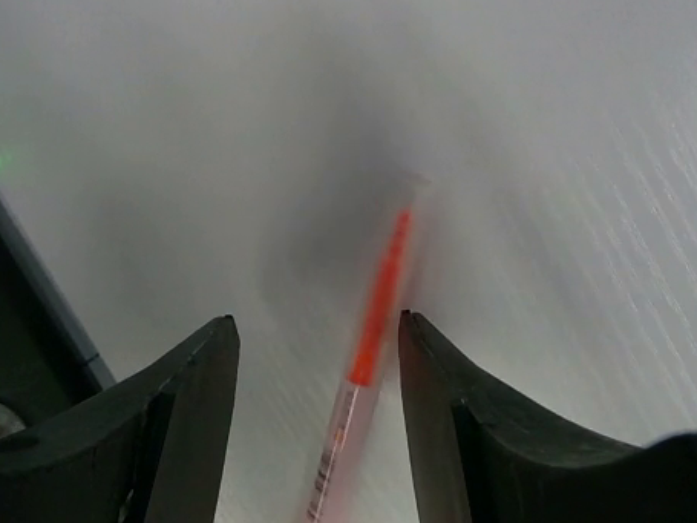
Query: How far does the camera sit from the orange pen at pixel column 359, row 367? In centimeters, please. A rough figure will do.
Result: 16 centimeters
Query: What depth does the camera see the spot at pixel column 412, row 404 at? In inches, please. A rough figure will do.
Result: 5 inches
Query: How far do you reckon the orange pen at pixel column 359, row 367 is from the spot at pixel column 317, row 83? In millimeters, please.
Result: 73 millimeters
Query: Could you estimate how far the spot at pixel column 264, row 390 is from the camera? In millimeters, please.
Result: 172 millimeters
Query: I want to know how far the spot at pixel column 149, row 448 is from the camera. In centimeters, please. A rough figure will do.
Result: 8 centimeters
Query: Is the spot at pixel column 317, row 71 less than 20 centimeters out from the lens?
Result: Yes
